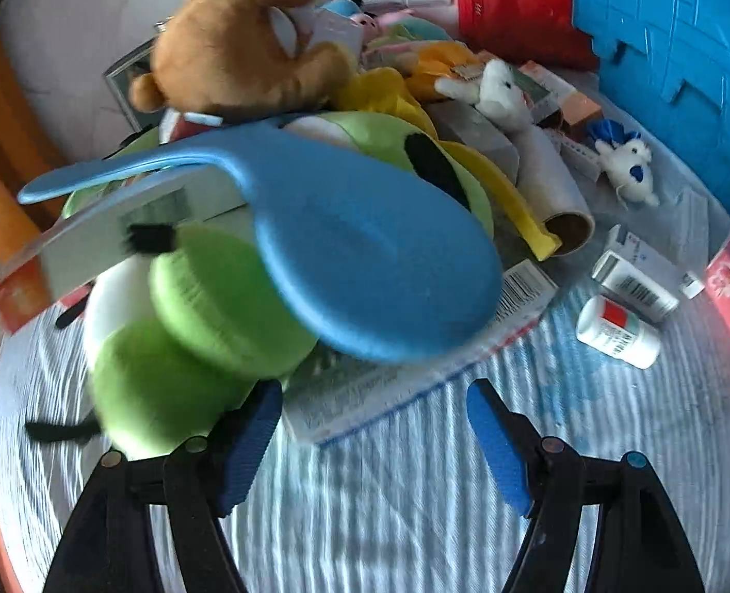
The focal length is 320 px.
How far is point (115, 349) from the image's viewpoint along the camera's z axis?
0.232 feet

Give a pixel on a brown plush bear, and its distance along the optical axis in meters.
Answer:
(249, 48), 0.115 meters

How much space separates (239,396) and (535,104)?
289 mm

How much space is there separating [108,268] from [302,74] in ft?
0.450

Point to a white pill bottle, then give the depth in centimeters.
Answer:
(618, 331), 12.9 centimeters

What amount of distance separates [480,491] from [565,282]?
13.7 cm

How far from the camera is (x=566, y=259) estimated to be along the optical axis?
186 mm

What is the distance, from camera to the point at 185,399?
0.255 feet

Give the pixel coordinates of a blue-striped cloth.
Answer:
[372, 517]

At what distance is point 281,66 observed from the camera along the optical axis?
134mm

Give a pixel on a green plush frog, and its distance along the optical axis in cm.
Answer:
(192, 341), 7.7 cm

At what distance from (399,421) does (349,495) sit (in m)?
0.046

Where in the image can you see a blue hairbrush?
(362, 270)

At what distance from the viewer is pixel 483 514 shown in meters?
0.120

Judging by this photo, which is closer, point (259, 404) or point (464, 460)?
point (259, 404)

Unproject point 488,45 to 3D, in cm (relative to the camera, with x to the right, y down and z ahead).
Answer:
(19.5, -40.3, 36.2)

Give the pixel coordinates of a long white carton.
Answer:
[403,372]

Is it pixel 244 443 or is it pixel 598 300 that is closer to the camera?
pixel 244 443

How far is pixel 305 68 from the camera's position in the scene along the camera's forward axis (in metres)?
0.140

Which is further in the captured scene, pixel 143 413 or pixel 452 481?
pixel 452 481

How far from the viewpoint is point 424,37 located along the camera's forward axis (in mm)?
287

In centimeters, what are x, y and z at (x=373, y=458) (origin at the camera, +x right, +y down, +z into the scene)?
(0.4, 8.0, 14.3)

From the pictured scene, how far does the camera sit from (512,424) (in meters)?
0.081
